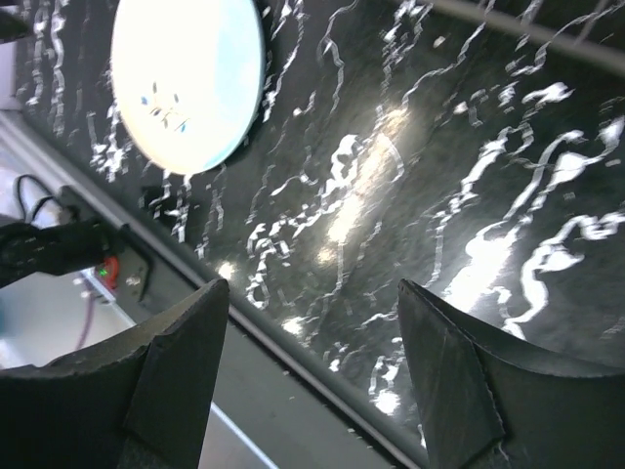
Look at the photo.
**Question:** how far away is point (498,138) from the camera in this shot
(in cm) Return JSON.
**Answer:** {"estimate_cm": 26.0}

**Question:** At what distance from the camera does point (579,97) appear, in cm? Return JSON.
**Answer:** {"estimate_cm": 23.3}

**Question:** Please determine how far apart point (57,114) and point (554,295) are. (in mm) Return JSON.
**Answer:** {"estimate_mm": 619}

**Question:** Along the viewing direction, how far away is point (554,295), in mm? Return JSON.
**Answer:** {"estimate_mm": 262}

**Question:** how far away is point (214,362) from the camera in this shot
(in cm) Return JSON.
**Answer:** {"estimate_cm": 12.7}

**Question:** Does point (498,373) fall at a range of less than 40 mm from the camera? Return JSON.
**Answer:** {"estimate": false}

